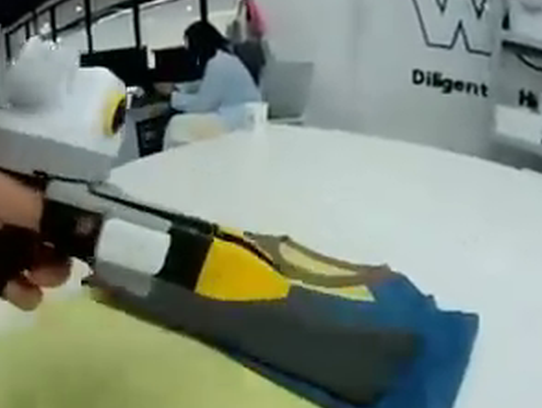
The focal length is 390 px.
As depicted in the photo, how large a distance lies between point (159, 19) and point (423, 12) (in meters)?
2.85

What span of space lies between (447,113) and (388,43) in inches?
24.00

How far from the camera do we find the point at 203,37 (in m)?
2.12

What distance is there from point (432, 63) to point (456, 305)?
2460 mm

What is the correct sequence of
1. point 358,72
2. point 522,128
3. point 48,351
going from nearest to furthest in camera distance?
point 48,351 < point 522,128 < point 358,72

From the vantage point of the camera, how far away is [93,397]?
22.5 centimetres

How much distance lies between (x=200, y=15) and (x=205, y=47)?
6.095 ft

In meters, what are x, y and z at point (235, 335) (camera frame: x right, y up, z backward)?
(-0.027, -0.101, -0.290)

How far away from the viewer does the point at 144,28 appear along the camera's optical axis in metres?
4.07

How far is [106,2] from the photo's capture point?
422.8cm

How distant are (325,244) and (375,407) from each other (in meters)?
0.24

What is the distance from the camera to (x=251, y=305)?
0.33 meters

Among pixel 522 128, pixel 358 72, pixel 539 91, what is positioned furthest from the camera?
pixel 358 72

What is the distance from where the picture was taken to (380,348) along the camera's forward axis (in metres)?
0.28

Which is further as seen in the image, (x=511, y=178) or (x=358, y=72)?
(x=358, y=72)

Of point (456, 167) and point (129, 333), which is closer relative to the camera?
point (129, 333)

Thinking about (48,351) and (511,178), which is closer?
(48,351)

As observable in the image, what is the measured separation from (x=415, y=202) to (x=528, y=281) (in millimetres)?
244

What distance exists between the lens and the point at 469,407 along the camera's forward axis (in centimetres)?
22.0

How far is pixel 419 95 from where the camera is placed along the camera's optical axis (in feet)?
8.12

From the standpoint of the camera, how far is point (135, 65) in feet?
9.36

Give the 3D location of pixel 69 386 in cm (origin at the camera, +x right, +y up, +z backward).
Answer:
(-14.6, -12.7, -23.2)

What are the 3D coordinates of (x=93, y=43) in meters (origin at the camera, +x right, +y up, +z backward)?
(-2.260, 2.272, -4.558)
